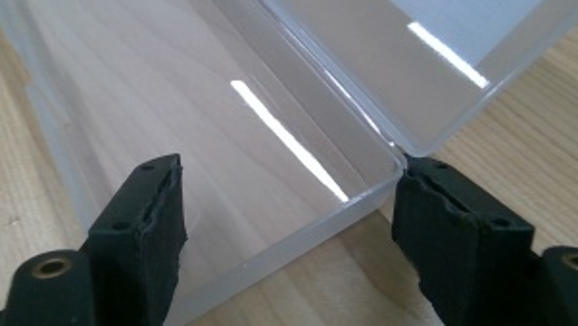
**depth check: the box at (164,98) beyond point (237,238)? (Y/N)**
Y

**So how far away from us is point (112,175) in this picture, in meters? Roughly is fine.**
0.10 m.

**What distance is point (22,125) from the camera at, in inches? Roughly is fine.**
About 5 in from the camera.

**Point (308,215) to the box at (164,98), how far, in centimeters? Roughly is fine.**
Estimated: 5 cm.

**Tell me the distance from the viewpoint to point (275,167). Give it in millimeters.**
Estimated at 101 mm.

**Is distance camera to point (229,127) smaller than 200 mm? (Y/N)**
Y

